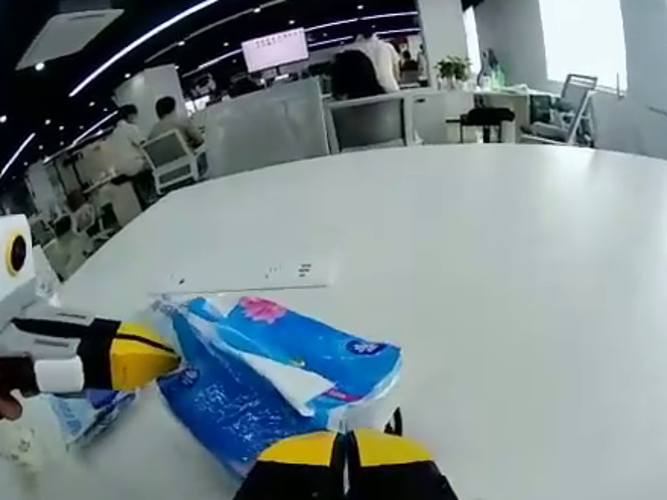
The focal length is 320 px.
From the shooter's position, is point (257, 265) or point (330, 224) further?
point (330, 224)

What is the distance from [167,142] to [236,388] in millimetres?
3155

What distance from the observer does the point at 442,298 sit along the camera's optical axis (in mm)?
320

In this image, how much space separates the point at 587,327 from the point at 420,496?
286mm

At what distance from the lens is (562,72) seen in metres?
2.542

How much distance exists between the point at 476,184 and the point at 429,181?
0.098 metres

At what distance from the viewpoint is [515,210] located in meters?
0.458

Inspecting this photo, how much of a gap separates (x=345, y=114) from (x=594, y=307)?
151.3cm

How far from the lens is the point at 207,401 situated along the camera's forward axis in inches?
5.70

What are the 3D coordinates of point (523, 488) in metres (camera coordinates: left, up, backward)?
(-0.126, -0.152, -0.137)

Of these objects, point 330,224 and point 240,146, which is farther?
point 240,146

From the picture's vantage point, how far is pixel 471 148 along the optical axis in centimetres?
82.3

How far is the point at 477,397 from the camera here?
0.211 meters

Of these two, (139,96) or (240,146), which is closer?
(240,146)

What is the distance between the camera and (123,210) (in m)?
3.914

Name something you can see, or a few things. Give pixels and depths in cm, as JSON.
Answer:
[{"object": "white table", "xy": [555, 281], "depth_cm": 30.0}]

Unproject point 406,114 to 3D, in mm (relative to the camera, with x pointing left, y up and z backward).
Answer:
(-385, 736, -1585)

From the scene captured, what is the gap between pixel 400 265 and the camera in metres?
0.387
